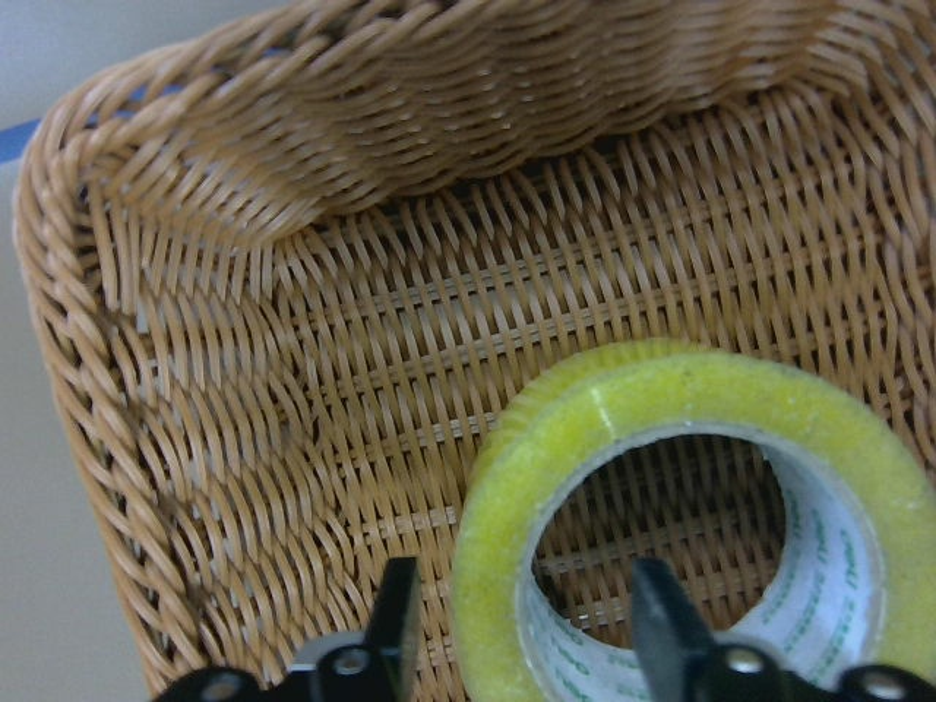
Query: If I'm the end effector, what's the offset to the yellow tape roll from my fingertips?
Result: 90 millimetres right, 11 millimetres down and 20 millimetres forward from the fingertips.
